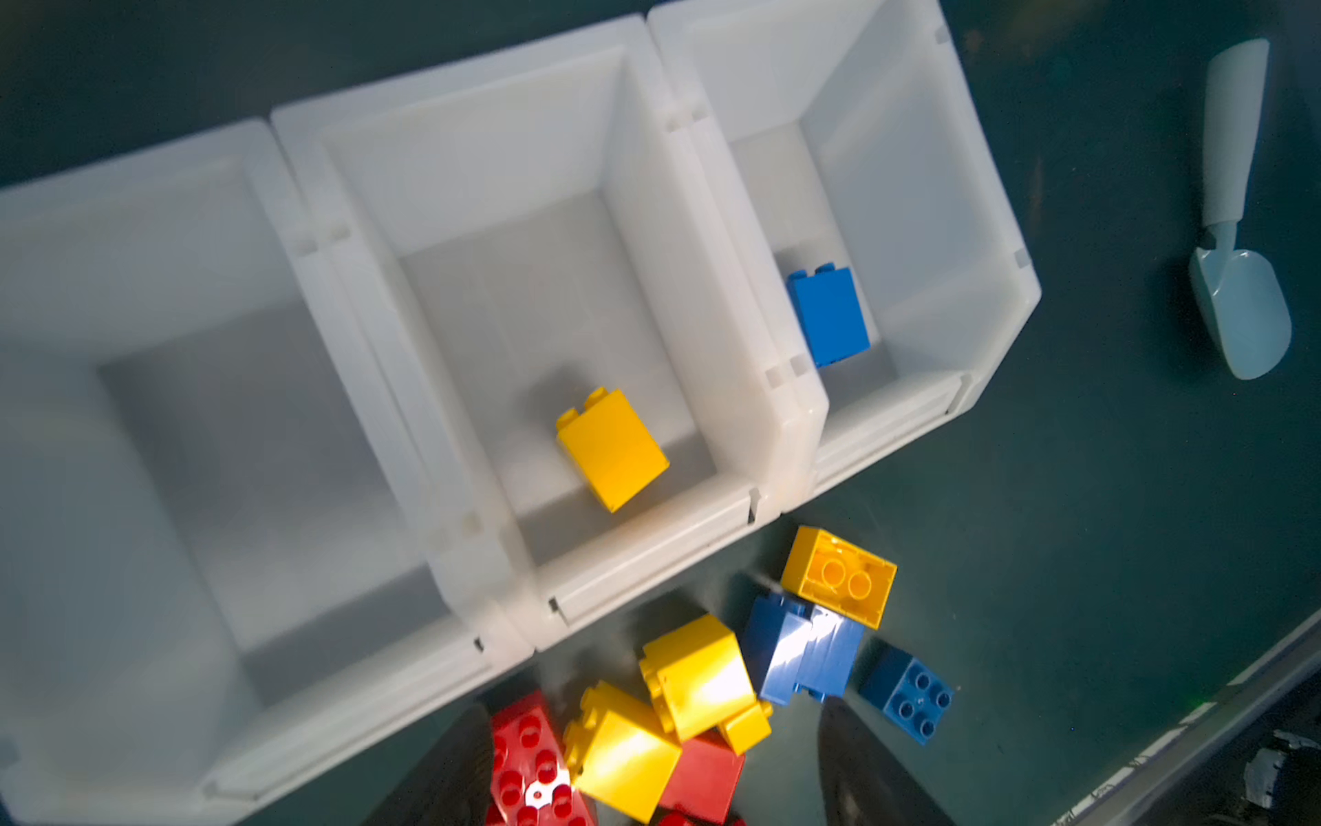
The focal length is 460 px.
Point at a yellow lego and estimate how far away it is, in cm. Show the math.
Location: (611, 446)
Endpoints: (585, 410), (642, 490)
Size in the image = sqrt((642 - 585)**2 + (490 - 410)**2) = 98 px
Actual size ~ 4.0 cm
Depth = focal length * actual size / size in the image = 460 * 4.0 / 98 = 18.8 cm
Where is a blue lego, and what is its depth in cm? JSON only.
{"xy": [830, 315], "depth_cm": 21.8}
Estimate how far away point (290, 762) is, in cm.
16.2
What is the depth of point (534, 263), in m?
0.221
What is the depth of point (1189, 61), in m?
0.322
